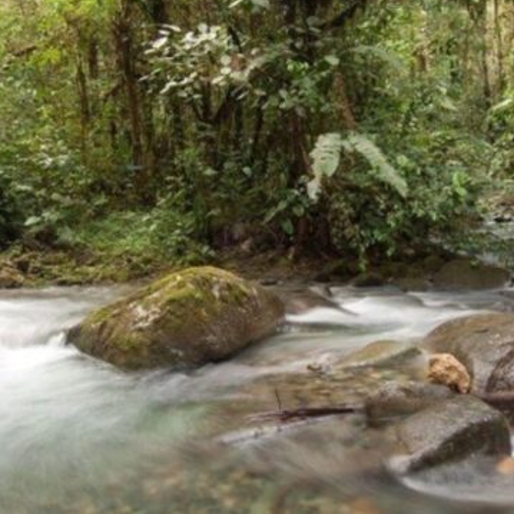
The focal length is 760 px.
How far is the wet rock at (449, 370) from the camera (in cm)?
462.7
